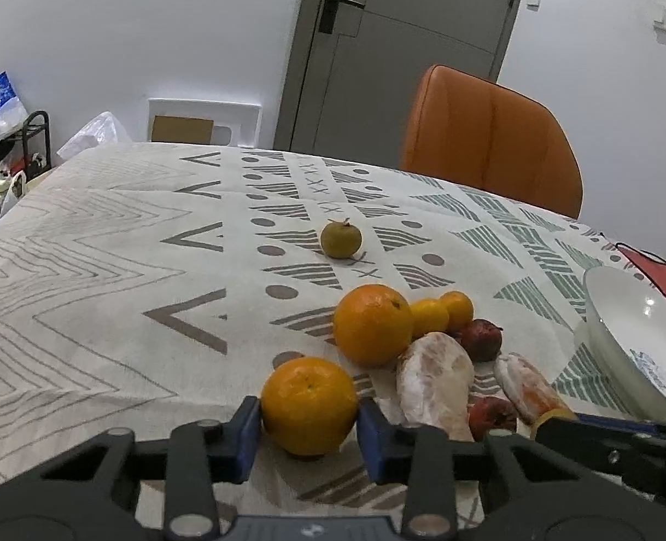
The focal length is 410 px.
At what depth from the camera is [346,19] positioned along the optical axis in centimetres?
136.2

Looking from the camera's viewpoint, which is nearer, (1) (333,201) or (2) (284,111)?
(1) (333,201)

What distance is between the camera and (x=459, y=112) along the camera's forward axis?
27.58 inches

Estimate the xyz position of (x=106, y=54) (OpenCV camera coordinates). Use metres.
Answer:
(-0.863, -0.873, 1.251)

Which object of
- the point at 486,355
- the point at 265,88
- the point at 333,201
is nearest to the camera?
the point at 486,355

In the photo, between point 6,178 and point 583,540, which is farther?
point 6,178

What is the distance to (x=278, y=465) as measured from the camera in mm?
145

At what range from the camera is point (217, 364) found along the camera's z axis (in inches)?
6.99

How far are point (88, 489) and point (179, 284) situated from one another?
0.542ft

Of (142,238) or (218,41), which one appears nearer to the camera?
(142,238)

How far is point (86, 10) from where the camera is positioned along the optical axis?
3.687ft

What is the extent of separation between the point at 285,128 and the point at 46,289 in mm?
1509

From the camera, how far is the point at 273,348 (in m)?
0.195

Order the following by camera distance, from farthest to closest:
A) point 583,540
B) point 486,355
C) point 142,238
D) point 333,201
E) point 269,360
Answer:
point 333,201
point 142,238
point 486,355
point 269,360
point 583,540

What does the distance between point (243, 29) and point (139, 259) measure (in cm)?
144.6

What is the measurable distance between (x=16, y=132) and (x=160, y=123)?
0.627 meters

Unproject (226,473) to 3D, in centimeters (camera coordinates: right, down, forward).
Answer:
(-2.8, 5.2, 9.4)

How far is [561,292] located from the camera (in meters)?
0.328

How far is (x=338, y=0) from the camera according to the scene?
131.4 cm

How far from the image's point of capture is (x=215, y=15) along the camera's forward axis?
1274 millimetres

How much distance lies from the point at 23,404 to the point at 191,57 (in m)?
1.559

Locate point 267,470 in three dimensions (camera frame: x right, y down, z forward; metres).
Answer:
(-0.025, 0.076, 0.141)

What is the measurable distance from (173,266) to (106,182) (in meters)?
0.155
